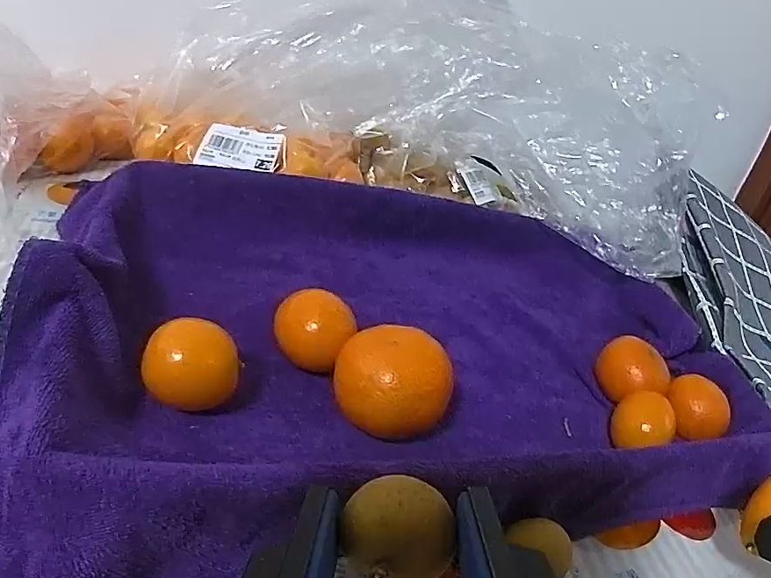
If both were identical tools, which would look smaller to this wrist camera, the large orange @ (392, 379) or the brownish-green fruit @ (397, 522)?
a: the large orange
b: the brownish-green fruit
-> a
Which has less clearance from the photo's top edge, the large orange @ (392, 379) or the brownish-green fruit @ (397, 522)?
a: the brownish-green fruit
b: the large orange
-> b
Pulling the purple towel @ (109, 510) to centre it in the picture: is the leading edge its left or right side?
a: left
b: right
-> b
